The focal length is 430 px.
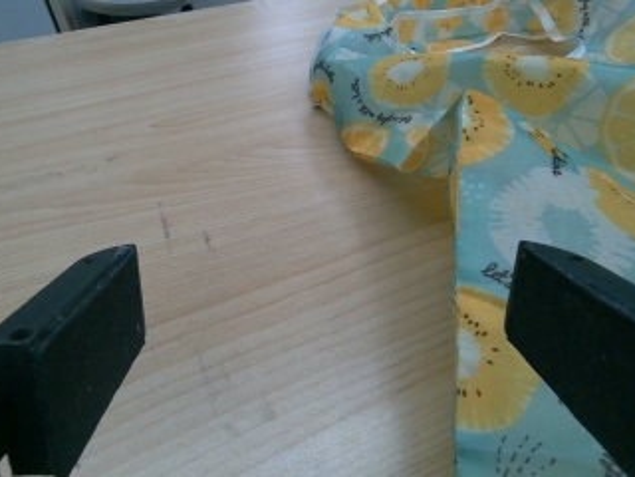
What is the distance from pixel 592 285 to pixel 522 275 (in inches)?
0.66

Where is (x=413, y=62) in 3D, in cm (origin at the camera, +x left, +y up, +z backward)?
(-5.5, 10.1, -25.3)

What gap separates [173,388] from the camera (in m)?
0.179

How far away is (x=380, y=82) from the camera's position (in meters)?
0.261

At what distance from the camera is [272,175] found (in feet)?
0.885

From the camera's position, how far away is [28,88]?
12.58 inches

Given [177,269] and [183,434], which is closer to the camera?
[183,434]

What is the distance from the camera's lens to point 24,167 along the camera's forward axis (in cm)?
26.0

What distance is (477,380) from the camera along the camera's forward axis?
0.147 metres

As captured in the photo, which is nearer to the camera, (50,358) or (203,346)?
(50,358)

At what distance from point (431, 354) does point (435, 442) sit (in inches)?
1.49

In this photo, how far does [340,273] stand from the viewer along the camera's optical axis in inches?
8.86

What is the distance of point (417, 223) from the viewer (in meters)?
0.252

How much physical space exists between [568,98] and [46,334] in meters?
0.238

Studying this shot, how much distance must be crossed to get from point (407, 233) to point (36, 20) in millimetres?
1300

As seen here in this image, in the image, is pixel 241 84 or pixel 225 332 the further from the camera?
pixel 241 84

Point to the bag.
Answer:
(556, 150)

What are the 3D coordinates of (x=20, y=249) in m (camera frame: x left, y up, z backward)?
(0.161, -0.006, -0.219)
